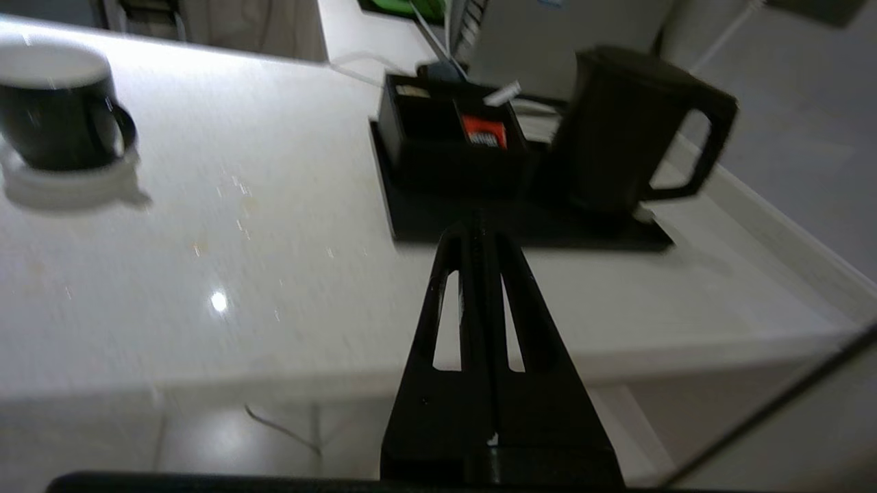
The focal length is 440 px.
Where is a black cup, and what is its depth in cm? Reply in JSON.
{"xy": [57, 113], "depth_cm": 34.9}
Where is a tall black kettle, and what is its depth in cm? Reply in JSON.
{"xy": [627, 129], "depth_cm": 46.4}
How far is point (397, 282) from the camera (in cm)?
39.5
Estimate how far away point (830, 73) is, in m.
0.564
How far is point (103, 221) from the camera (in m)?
0.370
